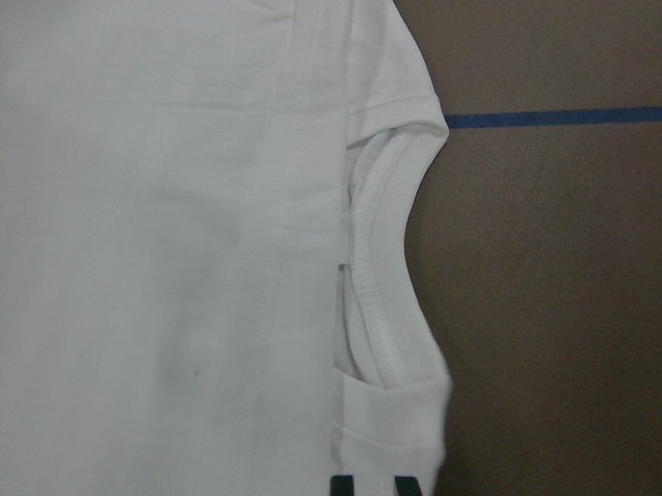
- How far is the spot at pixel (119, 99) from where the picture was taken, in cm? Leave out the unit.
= 30.2
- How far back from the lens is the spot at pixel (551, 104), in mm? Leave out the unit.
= 270
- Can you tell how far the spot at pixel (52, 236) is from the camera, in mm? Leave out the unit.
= 259
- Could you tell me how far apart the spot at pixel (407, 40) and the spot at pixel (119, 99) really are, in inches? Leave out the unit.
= 7.3
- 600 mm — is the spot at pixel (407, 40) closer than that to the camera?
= Yep.
